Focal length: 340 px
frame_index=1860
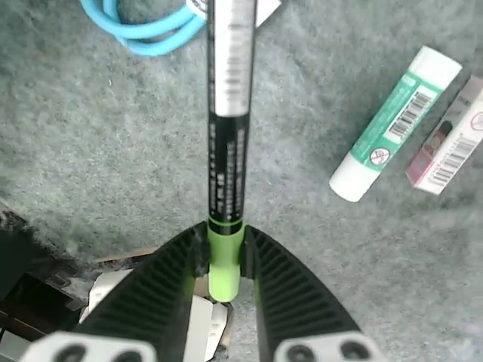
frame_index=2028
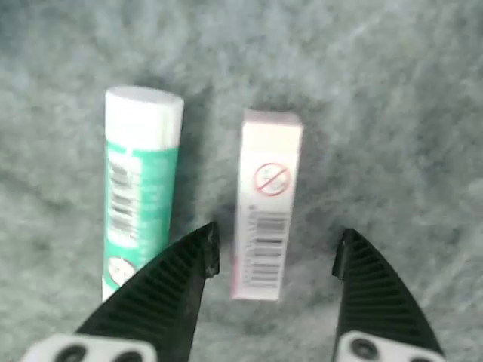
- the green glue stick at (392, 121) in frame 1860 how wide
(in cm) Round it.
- approximately 2 centimetres
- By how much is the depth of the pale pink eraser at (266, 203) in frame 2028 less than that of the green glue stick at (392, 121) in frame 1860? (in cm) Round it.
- 7 centimetres
